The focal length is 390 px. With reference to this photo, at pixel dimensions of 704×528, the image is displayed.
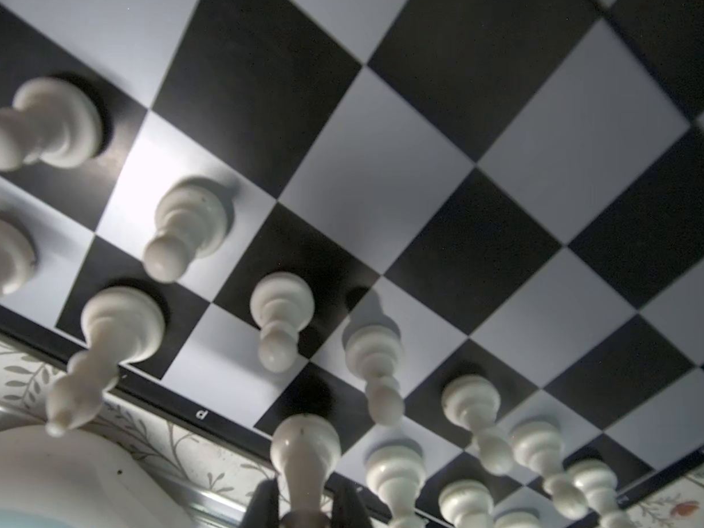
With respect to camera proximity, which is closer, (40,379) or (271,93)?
(271,93)

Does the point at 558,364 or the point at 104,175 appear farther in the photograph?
the point at 558,364

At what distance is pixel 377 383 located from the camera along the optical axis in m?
0.091

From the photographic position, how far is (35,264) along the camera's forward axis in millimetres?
88

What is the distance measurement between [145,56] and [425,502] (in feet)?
0.503

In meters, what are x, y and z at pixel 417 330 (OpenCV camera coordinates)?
(0.017, 0.017, 0.107)

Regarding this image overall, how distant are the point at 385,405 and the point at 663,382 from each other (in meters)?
0.093

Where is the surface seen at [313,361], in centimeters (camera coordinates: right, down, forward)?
(-1.1, 2.6, 10.8)

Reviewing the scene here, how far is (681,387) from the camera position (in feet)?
0.416

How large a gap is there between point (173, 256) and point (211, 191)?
0.074 feet

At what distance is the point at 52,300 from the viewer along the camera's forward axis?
0.092 metres

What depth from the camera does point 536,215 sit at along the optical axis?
97 millimetres

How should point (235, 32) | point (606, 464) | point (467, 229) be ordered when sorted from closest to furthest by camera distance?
point (235, 32)
point (467, 229)
point (606, 464)

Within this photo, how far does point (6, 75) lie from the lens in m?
0.071

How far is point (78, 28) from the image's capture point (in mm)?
70

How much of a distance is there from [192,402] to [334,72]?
9.3cm

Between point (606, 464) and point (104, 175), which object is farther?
point (606, 464)

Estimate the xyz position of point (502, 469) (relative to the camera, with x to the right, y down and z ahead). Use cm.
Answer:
(3.7, 4.8, 9.9)

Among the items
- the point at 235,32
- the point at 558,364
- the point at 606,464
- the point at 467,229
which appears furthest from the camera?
the point at 606,464

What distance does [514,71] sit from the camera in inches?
3.25

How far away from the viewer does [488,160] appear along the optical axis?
3.54 inches

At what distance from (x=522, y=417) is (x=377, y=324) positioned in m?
0.060

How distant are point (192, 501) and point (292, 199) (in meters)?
0.142
